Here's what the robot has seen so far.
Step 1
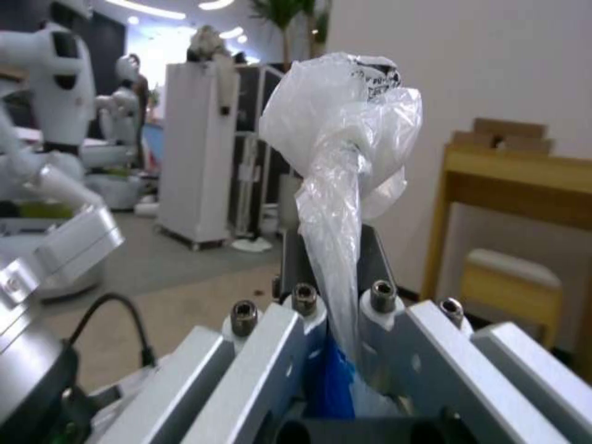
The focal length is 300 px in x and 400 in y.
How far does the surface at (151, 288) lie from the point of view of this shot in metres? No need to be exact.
1.6

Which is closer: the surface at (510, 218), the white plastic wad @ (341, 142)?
white plastic wad @ (341, 142)

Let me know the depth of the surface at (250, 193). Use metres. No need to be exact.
2.6

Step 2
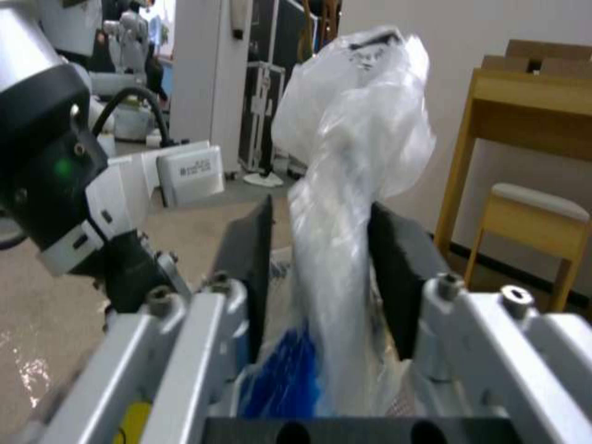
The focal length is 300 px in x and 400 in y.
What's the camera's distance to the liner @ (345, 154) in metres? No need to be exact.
0.1

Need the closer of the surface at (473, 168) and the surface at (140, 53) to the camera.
surface at (473, 168)

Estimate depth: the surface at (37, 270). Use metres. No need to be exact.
0.9

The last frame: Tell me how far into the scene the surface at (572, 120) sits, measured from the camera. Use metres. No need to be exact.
1.4

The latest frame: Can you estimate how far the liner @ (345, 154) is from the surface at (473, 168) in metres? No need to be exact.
2.0

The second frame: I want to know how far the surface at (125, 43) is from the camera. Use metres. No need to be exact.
2.7

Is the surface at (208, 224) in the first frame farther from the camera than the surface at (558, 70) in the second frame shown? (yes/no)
yes

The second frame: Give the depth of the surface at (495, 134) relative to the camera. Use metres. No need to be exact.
1.6

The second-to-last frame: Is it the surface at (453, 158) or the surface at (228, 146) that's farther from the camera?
surface at (228, 146)

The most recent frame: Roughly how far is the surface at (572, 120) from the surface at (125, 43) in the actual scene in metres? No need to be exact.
3.2

